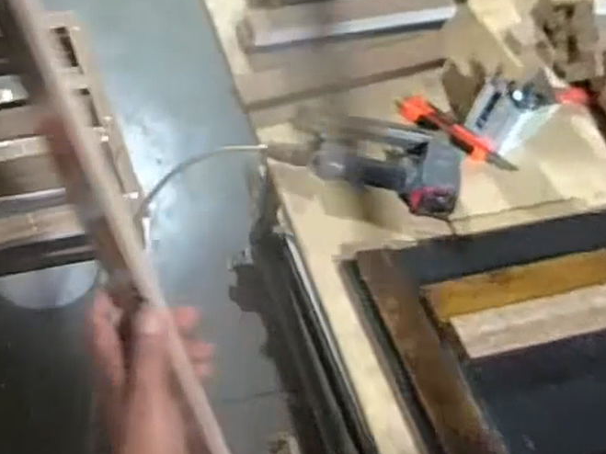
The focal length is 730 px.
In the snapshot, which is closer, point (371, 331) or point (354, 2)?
point (371, 331)

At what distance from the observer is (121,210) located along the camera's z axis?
42.5 centimetres

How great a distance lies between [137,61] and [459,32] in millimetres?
1513

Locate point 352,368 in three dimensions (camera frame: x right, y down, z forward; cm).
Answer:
(5.1, 15.6, 80.6)

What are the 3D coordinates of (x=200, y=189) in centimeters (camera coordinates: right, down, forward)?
(-28.3, -10.0, 198.2)

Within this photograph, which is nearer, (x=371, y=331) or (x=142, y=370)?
(x=142, y=370)

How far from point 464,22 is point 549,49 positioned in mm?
129

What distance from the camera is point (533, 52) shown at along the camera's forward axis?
1.14 meters

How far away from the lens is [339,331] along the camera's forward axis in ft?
2.71

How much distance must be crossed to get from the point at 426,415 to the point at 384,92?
1.513ft

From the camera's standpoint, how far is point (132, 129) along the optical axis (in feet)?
6.82

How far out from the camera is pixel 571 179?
1.05m

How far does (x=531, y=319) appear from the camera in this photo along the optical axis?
2.705 feet

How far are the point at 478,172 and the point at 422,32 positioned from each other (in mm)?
274

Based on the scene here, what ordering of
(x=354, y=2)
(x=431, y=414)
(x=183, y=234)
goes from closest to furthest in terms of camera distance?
(x=431, y=414), (x=354, y=2), (x=183, y=234)

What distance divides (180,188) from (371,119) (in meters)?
1.06

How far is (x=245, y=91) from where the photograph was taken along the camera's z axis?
3.339 ft

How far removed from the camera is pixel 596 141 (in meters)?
1.08

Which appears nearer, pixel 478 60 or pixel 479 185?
pixel 479 185

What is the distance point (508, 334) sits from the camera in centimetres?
80.5

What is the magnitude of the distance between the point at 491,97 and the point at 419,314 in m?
0.32

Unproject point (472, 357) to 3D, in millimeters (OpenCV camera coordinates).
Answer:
(171, 136, 783)

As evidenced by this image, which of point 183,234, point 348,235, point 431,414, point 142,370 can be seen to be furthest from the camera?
point 183,234
